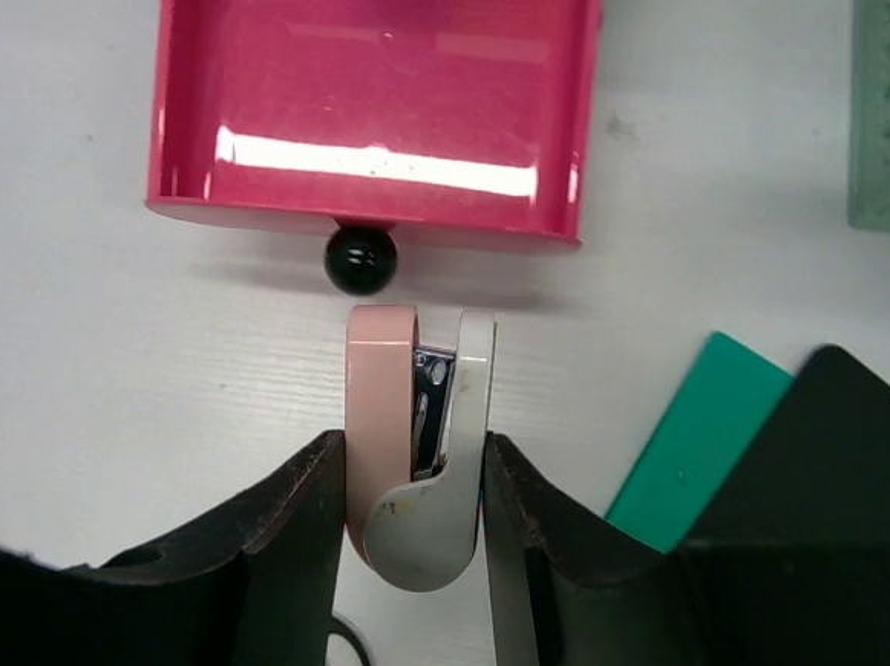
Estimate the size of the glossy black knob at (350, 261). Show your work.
Real size ≈ 2.8 cm
Edge pixels: (325, 261), (395, 261)
Size in the image = 395 − 325 = 70 px
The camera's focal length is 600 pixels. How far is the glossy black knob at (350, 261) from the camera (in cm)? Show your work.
Depth = focal length × real size / size in the image = 600 × 2.8 / 70 = 24.0 cm
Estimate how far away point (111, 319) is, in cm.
30.9
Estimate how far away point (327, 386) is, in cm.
30.4
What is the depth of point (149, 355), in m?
0.306
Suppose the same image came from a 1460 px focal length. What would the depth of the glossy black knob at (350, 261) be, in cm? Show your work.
Depth = focal length × real size / size in the image = 1460 × 2.8 / 70 = 58.4 cm
